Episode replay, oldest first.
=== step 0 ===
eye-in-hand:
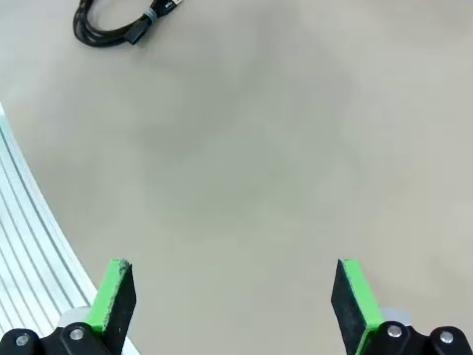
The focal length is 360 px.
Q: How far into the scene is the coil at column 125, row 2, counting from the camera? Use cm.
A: 46.3
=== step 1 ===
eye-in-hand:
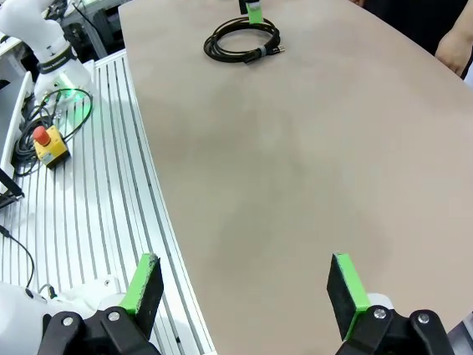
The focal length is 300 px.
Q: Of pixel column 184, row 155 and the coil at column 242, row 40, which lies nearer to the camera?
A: pixel column 184, row 155
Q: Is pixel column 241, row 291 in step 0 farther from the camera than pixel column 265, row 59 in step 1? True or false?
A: false
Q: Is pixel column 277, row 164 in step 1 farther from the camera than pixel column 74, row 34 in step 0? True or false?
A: false
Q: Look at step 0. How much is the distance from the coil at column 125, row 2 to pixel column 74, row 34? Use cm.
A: 9.0
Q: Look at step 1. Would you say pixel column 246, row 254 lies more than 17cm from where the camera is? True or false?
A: true
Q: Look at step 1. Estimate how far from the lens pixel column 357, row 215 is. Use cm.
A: 34.4
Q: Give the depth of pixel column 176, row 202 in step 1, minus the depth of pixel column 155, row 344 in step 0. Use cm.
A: 5.5
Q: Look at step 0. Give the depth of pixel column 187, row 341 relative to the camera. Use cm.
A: 33.3
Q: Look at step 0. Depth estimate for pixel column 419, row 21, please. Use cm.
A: 37.0
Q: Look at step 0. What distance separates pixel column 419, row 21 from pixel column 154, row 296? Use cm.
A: 43.9
